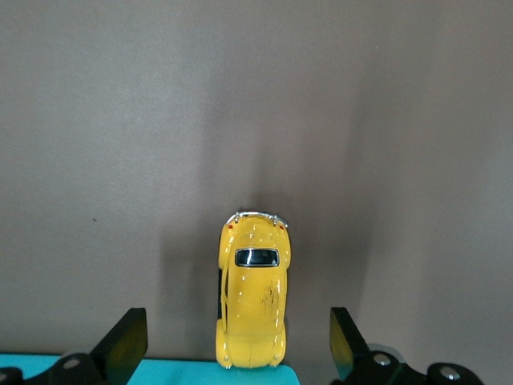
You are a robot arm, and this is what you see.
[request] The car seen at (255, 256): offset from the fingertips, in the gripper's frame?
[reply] Right by 8 mm, up by 28 mm and forward by 12 mm.
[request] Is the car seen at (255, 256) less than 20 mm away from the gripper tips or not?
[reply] No.
